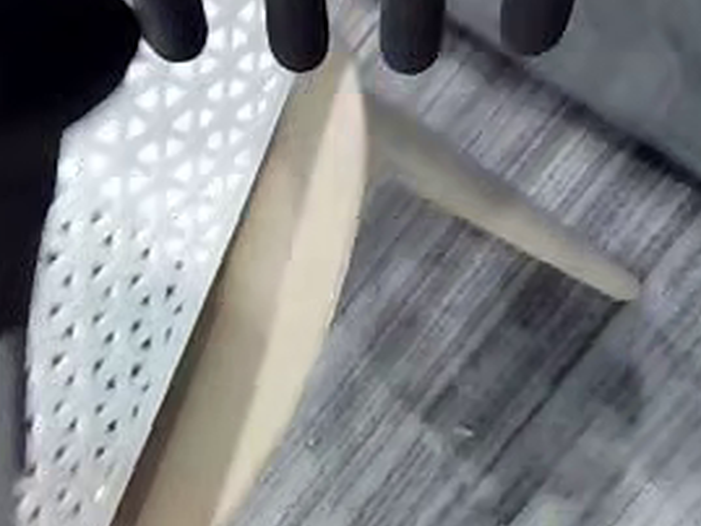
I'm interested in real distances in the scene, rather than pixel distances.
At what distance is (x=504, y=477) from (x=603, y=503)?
0.074 meters

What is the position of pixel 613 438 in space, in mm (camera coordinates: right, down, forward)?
(192, 127, 589)

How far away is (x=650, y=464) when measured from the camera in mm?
576

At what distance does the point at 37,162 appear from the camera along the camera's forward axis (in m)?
0.059

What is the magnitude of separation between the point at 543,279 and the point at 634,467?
15.0 centimetres

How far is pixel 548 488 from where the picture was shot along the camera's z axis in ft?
1.983

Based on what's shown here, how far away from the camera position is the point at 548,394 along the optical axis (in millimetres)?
612

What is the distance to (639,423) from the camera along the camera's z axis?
583mm

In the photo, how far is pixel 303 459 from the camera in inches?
27.19

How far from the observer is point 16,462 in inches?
2.83

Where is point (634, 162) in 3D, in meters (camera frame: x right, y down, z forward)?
(0.217, -0.077, 0.606)

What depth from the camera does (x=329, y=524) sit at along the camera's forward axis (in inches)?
26.46

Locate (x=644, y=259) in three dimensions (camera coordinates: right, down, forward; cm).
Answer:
(21.9, -0.3, 59.4)

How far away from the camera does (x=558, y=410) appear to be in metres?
0.607
